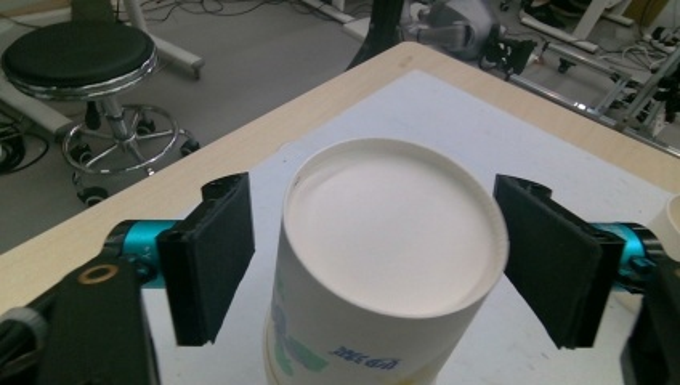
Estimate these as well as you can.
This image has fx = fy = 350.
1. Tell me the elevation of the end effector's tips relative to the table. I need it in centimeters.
Approximately 15.2 centimeters.
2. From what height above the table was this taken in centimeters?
Approximately 24.1 centimeters.
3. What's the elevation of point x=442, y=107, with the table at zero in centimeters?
Approximately 0.0 centimeters.
